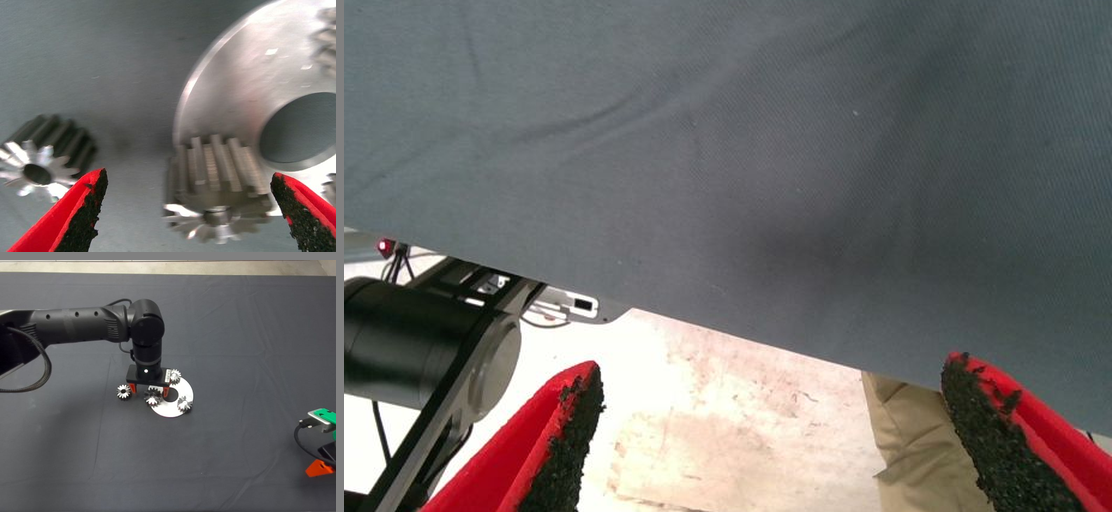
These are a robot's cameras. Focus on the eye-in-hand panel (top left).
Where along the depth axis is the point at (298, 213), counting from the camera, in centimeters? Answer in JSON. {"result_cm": 7.6}
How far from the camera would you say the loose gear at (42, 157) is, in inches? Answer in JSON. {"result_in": 3.6}
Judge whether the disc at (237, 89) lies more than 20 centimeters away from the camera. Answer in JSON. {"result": false}
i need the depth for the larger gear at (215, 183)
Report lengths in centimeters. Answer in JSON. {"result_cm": 8.2}
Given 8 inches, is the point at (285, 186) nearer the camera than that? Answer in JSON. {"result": true}
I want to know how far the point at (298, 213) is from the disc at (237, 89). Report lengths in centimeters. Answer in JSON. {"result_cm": 5.5}
